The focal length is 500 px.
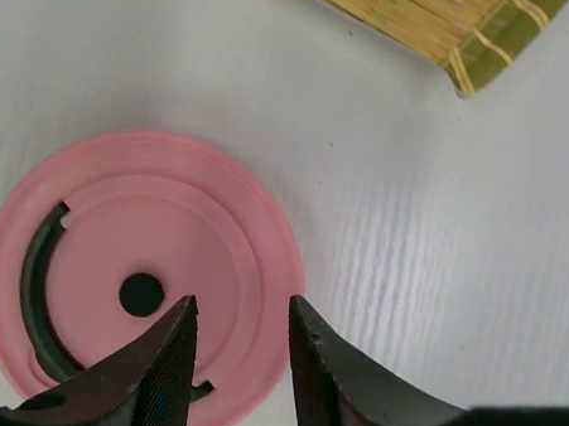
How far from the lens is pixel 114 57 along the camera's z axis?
0.195 meters

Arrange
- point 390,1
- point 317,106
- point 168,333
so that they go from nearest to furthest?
1. point 168,333
2. point 390,1
3. point 317,106

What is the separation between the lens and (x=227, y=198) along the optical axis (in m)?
0.181

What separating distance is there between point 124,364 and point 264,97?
0.134m

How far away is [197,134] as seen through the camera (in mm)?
197

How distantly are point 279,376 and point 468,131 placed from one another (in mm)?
122

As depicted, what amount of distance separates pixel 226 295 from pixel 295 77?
0.090m

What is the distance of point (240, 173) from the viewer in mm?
181

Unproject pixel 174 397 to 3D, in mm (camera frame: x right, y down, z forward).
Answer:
(-23, 38, 99)

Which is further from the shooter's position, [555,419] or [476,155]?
[476,155]

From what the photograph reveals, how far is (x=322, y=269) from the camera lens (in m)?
0.201

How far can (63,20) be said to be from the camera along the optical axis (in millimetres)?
193

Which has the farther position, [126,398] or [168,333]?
[168,333]

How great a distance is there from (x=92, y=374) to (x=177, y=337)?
0.94 inches

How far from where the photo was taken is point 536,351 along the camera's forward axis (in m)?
0.207

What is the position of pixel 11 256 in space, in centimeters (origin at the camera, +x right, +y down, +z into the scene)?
(-10.2, 1.6, 17.6)

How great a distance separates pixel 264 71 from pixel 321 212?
6.0cm

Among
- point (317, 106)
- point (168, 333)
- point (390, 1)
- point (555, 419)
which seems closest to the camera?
point (555, 419)

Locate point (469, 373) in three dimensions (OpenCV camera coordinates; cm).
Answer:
(7.6, 6.7, 20.6)

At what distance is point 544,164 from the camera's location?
0.206 metres

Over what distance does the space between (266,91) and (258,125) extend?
0.014 meters

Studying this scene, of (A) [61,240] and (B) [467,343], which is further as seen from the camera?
(B) [467,343]

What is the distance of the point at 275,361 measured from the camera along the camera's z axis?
0.183m
